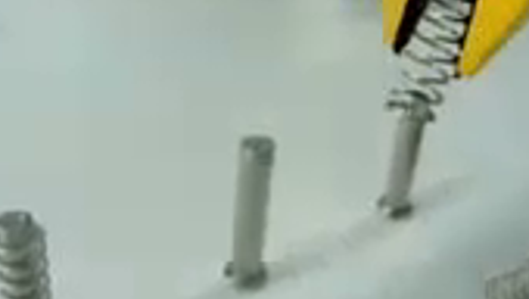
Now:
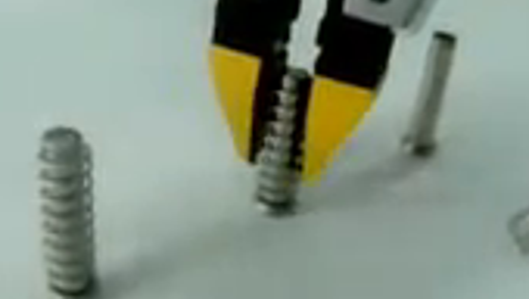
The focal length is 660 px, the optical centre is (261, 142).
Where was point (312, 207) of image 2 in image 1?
[282, 277]
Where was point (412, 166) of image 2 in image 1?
[389, 229]
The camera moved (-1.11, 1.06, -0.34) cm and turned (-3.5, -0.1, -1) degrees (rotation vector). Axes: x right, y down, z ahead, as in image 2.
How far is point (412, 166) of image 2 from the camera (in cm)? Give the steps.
In image 1: (389, 229)
Lens distortion: small
Without the rotation = (389, 229) rotated by (3.5, 0.1, 1) degrees = (388, 190)
Parallax in x = 388 - 412 = -24 px
Pixels from centre = 388 - 261 = 127 px
Depth = (focal length × move right - pixels from centre × move ahead) / parallax = (660 × (-1.11) - 127 × (-0.34)) / (-24) = (-732.6 - (-43.18)) / (-24) = -689.42 / (-24) = 28.7 cm
